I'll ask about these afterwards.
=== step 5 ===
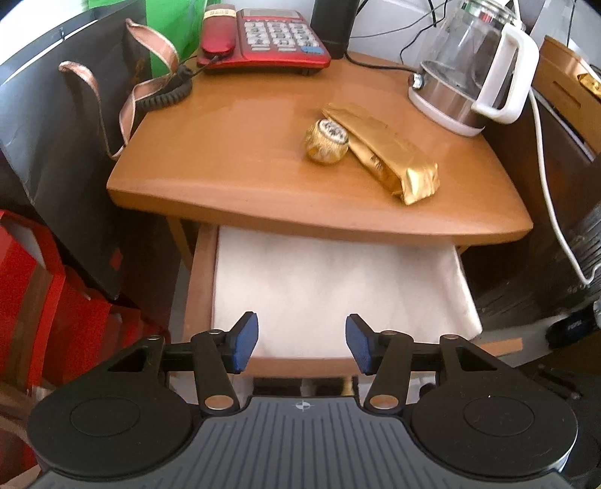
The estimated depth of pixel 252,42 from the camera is 29 cm.
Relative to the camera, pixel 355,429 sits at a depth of 5 cm.
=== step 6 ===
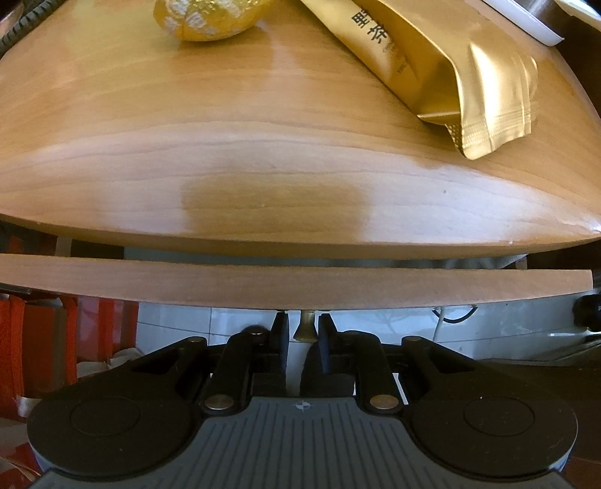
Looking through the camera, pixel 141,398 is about 5 cm away.
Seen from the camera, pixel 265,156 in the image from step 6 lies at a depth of 14 cm.
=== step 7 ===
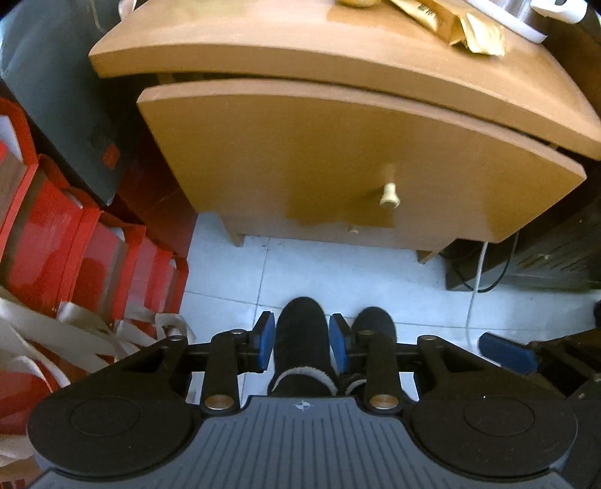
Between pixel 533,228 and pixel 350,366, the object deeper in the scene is pixel 533,228.
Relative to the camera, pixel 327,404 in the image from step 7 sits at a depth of 6 cm.
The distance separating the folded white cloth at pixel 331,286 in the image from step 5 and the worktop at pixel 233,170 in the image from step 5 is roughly 19 cm.
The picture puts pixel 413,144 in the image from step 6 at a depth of 15 cm.
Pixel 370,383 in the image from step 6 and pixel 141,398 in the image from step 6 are 6 cm apart.
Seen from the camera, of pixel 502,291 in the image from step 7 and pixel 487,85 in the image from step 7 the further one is pixel 502,291 in the image from step 7.
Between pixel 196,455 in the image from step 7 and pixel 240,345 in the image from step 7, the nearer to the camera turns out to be pixel 196,455 in the image from step 7.
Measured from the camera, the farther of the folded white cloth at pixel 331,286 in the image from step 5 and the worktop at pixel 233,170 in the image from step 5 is the folded white cloth.
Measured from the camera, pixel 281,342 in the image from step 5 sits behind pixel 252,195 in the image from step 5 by 9 cm.
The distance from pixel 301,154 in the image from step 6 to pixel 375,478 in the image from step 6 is 14 cm.
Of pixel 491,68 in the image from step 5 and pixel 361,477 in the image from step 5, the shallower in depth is pixel 361,477 in the image from step 5.
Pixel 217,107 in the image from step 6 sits 15 cm from the camera.
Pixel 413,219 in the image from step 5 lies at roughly 23 cm from the camera.
